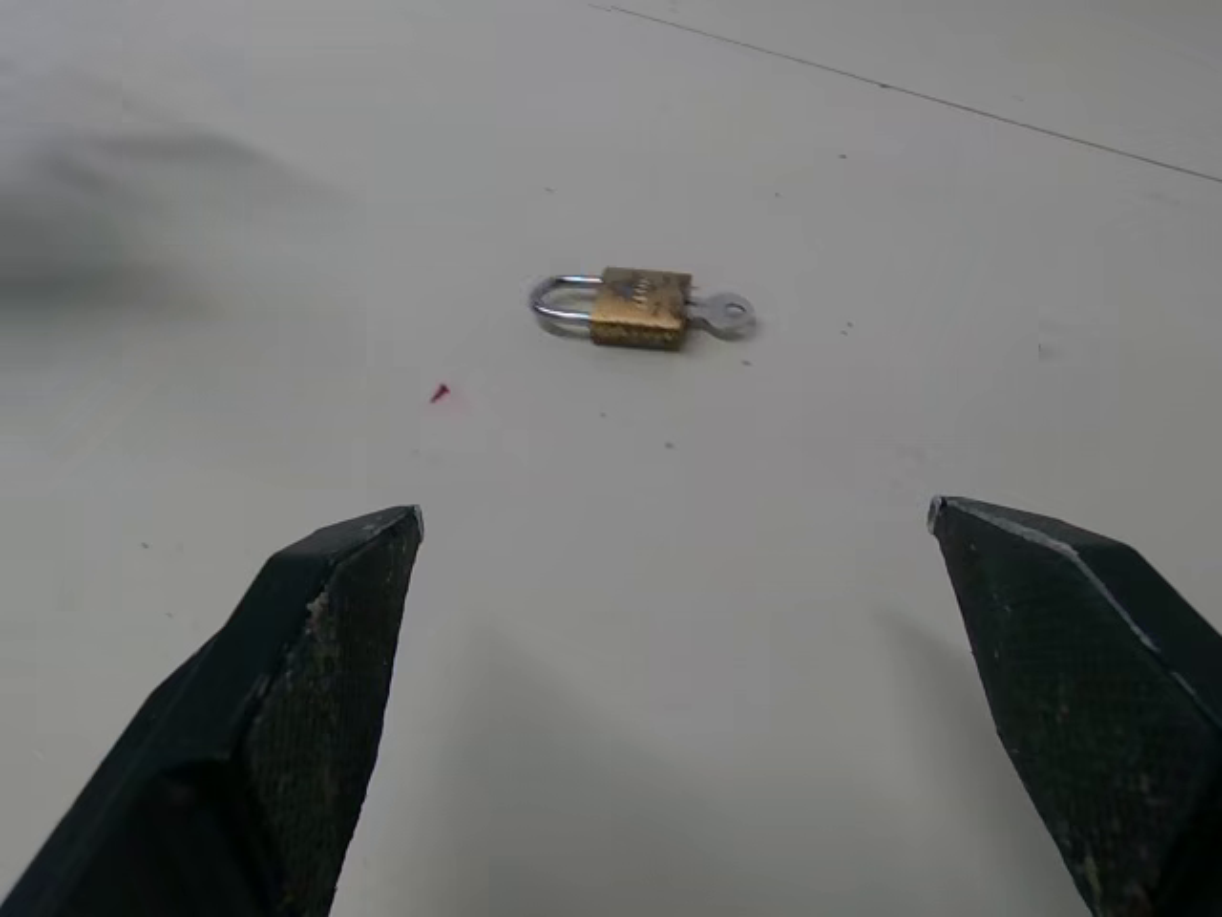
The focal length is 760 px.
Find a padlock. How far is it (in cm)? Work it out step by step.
Position in the image: (642, 306)
Edge pixels: (529, 300), (752, 317)
Span in the image = sqrt((752 - 529)^2 + (317 - 300)^2) = 224 px
Physical span ≈ 5.6 cm
Distance = focal length * physical span / span in the image = 760 * 5.6 / 224 = 19.0 cm
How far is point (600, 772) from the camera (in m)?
0.105
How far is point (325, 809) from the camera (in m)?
0.070
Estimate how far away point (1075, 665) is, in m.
0.071
